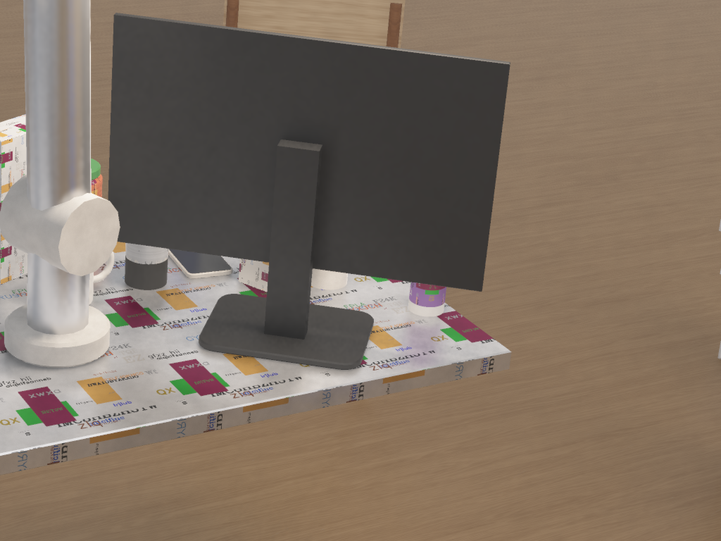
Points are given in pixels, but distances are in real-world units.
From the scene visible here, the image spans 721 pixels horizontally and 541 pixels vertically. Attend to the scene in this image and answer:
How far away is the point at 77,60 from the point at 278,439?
1913 mm

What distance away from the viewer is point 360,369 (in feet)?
7.93

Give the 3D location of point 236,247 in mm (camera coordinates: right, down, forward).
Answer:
(-166, -31, 2450)

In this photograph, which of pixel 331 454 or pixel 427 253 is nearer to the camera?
pixel 427 253

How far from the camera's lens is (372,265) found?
2.43 m

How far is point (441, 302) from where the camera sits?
258.3 cm

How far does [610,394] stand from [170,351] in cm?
211.5

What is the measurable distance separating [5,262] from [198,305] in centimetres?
27.4

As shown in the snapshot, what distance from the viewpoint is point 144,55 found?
92.94 inches

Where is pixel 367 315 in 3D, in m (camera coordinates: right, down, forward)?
(0.009, 0.063, 2.544)

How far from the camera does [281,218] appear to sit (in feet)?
7.86

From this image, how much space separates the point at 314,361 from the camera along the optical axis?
7.904ft

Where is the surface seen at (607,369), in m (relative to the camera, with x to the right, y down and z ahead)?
(0.601, 0.241, 4.465)

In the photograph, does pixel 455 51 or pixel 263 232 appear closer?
pixel 263 232

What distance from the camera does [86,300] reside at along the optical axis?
2368mm

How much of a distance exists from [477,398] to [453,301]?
20.68 inches

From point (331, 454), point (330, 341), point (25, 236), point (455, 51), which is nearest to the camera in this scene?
point (25, 236)

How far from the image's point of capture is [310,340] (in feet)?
8.07

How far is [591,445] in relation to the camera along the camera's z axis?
4.11 m

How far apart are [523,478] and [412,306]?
1446mm

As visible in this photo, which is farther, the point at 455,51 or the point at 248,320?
the point at 455,51

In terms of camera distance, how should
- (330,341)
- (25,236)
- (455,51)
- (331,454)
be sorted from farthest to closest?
(455,51) > (331,454) > (330,341) > (25,236)

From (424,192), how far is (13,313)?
561 millimetres
